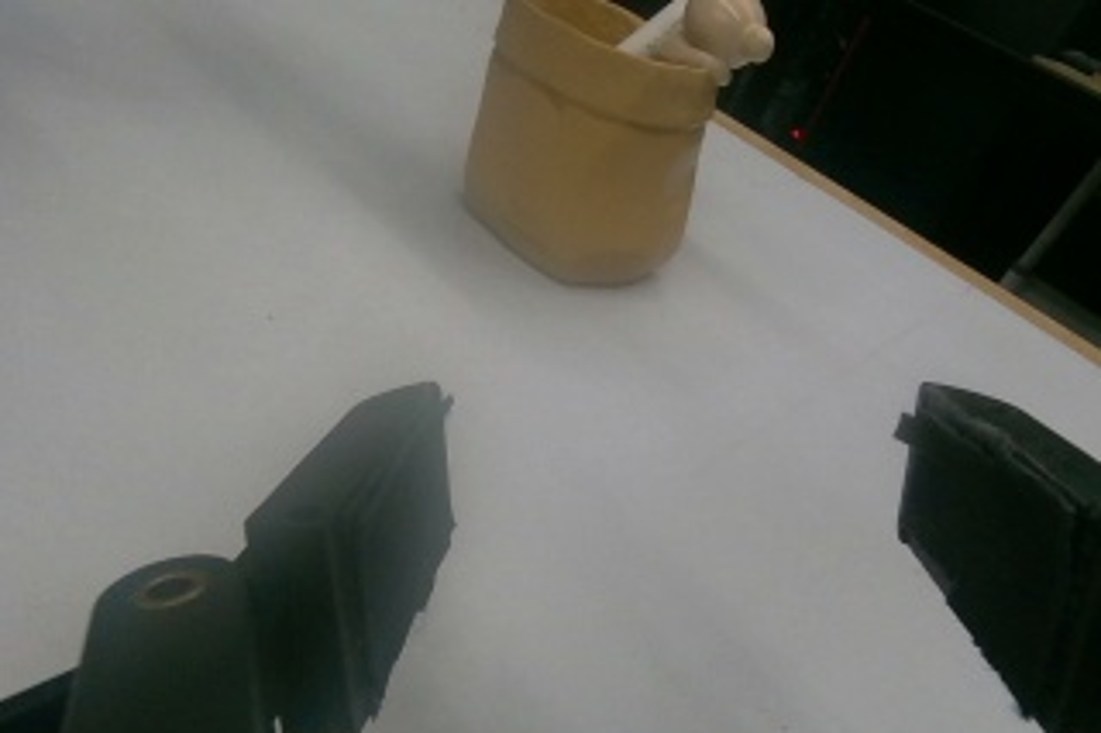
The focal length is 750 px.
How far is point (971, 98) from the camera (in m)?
1.47
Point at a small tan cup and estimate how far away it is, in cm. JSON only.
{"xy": [596, 111], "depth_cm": 22.7}
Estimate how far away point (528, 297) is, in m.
0.25
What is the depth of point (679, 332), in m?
0.26
